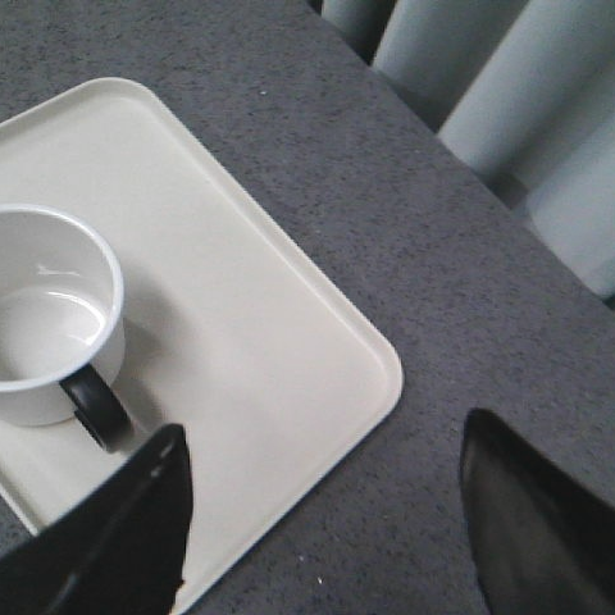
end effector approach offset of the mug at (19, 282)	23.3 centimetres
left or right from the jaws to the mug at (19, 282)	Left
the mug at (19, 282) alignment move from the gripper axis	Left by 17.2 centimetres, then down by 4.8 centimetres
